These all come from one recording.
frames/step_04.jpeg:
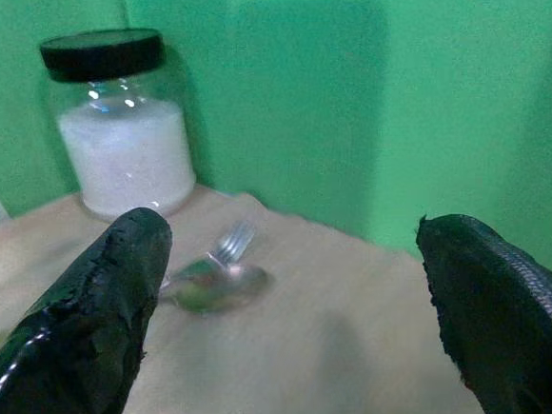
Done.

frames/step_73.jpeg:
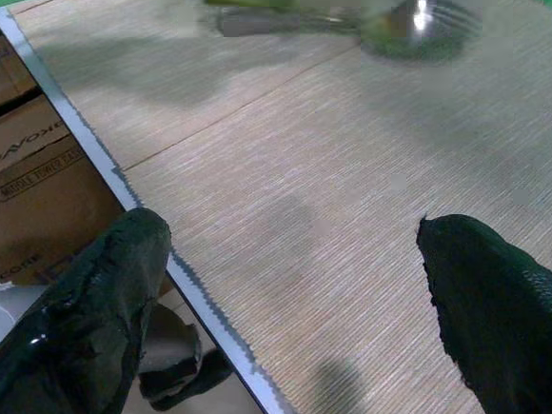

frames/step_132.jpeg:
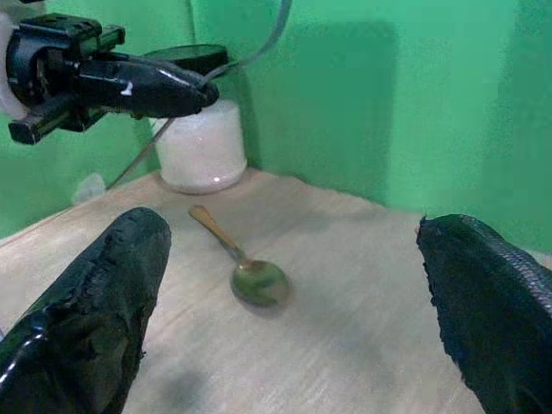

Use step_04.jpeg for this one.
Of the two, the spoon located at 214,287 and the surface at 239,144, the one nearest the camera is the spoon located at 214,287.
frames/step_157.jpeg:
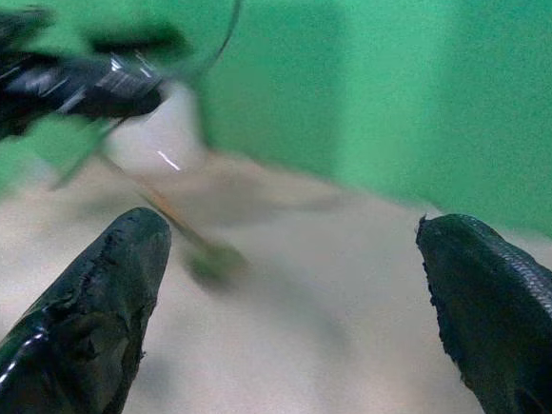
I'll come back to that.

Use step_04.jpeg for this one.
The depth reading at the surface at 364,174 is 29.4 centimetres.
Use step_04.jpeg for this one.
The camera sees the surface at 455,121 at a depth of 23.8 centimetres.
